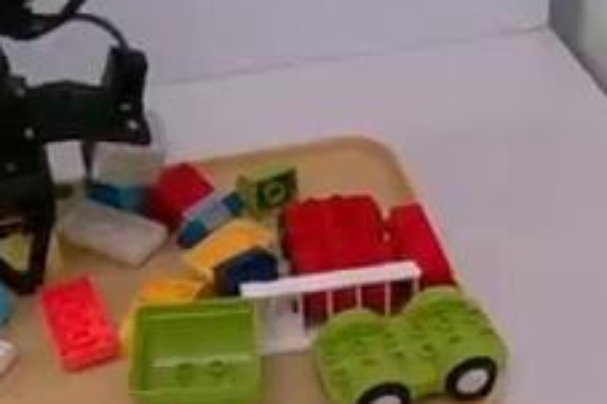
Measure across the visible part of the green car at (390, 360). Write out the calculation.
Actual size ≈ 9.3 cm
Endpoints: (323, 379), (495, 331)
Size in pixels = √((495 − 323)² + (379 − 331)²) = 179 px
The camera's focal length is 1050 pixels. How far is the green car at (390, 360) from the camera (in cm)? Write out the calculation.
Depth = focal length × actual size ÷ size in pixels = 1050 × 9.3 ÷ 179 = 54.6 cm
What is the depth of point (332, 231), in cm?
61.1
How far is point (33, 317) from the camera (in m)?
0.61
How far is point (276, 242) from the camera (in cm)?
64.0
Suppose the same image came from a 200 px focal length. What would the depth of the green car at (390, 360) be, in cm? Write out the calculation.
Depth = focal length × actual size ÷ size in pixels = 200 × 9.3 ÷ 179 = 10.4 cm
